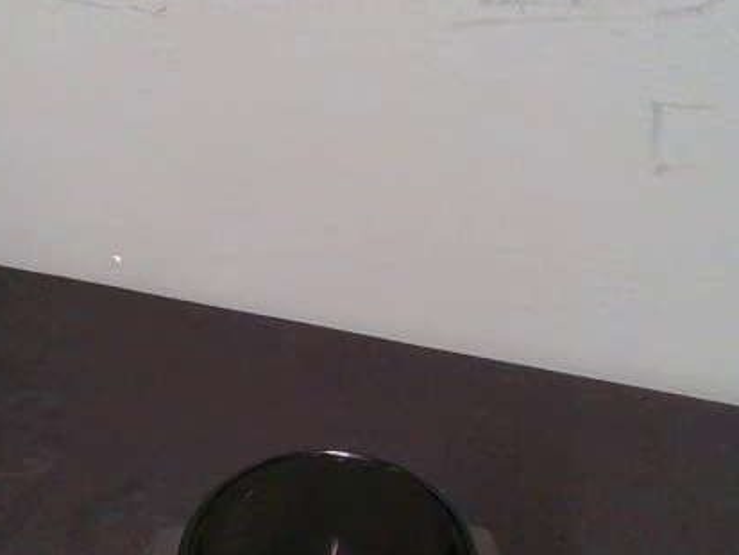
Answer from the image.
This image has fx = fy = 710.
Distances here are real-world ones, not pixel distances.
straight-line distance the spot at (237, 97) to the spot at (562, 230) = 15 centimeters
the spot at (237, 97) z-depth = 32 centimeters
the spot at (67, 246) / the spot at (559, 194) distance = 26 centimeters
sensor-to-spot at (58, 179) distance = 37 centimeters
